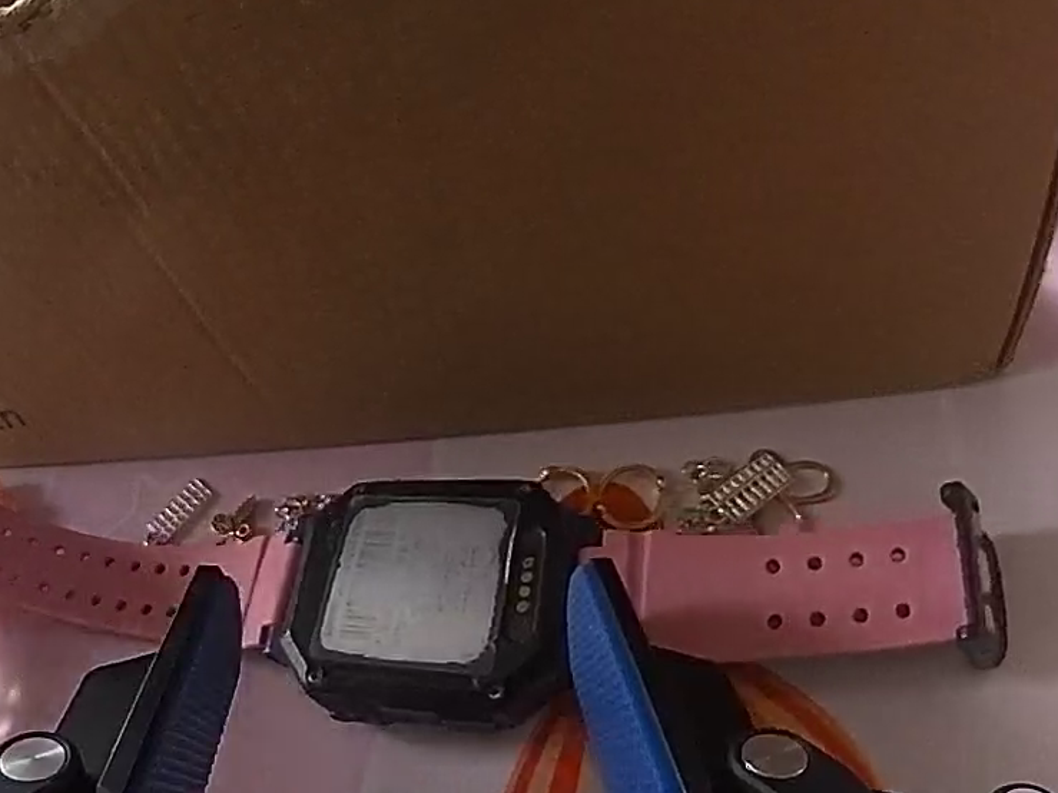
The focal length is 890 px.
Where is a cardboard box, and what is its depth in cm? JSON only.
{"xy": [672, 85], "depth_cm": 9.4}
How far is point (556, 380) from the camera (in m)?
0.144
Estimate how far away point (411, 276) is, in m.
0.127
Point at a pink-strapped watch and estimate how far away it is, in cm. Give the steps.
Location: (408, 601)
Endpoints: (477, 481), (477, 725)
Apparent size = 725 - 481 = 244 px
True size ≈ 3.8 cm
Depth = focal length × true size / apparent size = 890 × 3.8 / 244 = 13.9 cm
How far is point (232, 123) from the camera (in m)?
0.106
